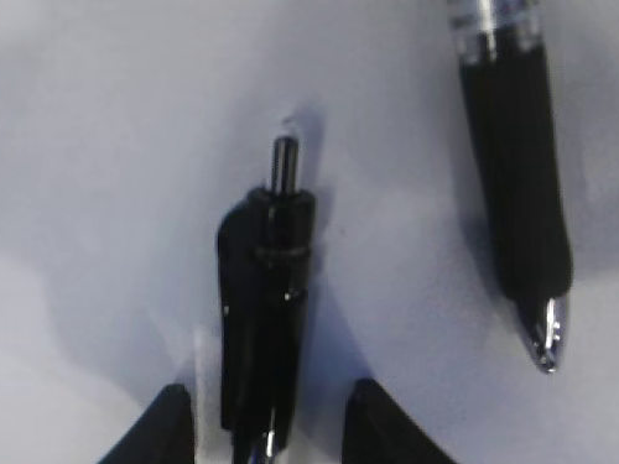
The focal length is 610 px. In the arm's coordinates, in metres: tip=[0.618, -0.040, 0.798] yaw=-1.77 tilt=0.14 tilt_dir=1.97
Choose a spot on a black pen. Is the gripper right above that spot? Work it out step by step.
Black pen: at (266, 373)
Going straight down, the gripper lands at: (265, 400)
Offset right in the image ≈ 0.000 m
Offset up in the image ≈ 0.013 m
Image right, in the arm's axes = (cos(yaw), sin(yaw)) = (cos(-1.77), sin(-1.77)) = (-0.198, -0.980)
Image up, in the arm's axes = (-sin(yaw), cos(yaw)) = (0.980, -0.198)
Move = offset right × image right + offset up × image up = 0.000 × (-0.198, -0.980) + 0.013 × (0.980, -0.198) = (0.013, -0.003) m
Target = tip + move = (0.618, -0.040) + (0.013, -0.003) = (0.631, -0.043) m
Distance to move = √(0.013² + (-0.003)²) = 0.013 m
Lined up (within 0.02 m)? 0.013 < 0.02, so yes
